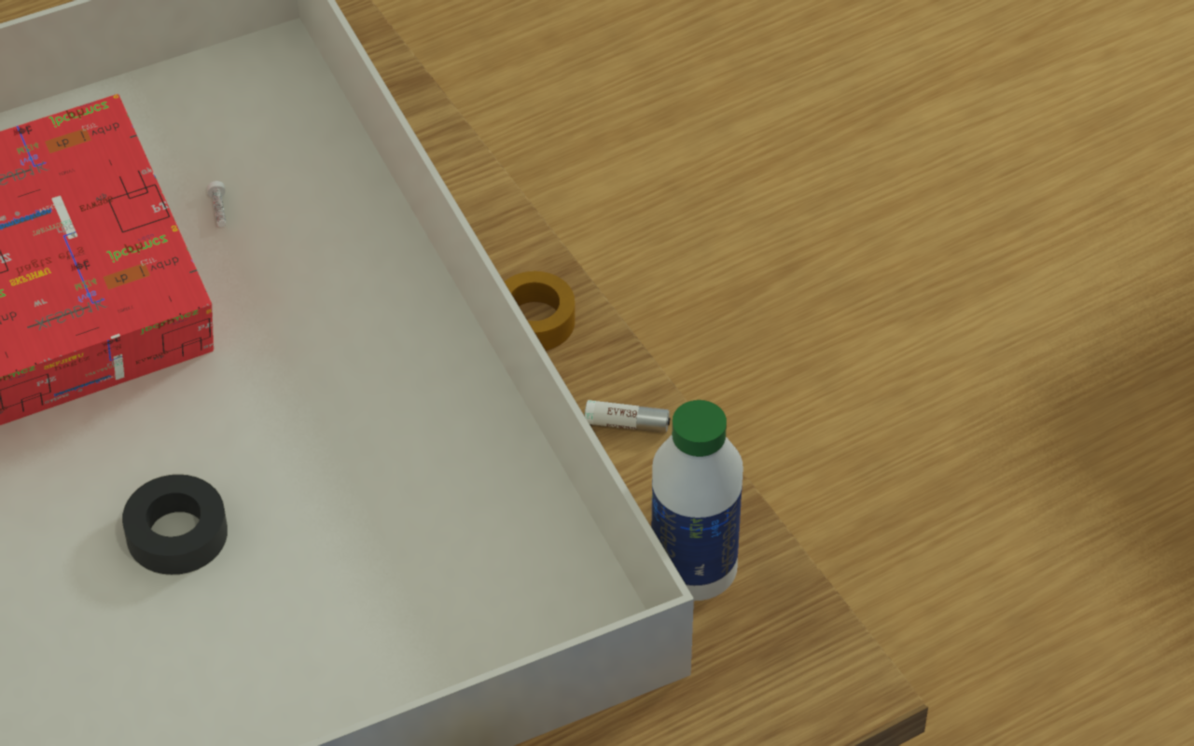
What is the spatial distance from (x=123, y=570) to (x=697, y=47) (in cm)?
146.8

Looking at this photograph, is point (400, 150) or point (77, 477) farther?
point (400, 150)

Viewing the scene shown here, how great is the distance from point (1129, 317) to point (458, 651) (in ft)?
4.27

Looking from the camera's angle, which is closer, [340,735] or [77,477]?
[340,735]

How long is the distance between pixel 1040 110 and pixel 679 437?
4.844ft

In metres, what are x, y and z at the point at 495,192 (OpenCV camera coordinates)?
(-0.066, -0.117, 1.895)

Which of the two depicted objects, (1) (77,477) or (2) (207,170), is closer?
(1) (77,477)

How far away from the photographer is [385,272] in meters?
1.85

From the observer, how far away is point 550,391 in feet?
5.62

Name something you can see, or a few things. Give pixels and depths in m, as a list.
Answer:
- bottle (699, 499): 1.615 m

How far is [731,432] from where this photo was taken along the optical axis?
8.904 ft

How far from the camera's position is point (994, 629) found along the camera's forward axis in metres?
2.57

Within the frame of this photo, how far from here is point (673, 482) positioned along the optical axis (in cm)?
161.5

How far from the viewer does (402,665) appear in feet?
5.43

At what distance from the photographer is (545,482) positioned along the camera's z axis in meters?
1.74

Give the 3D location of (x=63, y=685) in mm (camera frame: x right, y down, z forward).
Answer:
(-302, 177, 1648)

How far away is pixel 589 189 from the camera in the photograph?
2.91 meters

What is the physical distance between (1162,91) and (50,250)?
1.55 metres
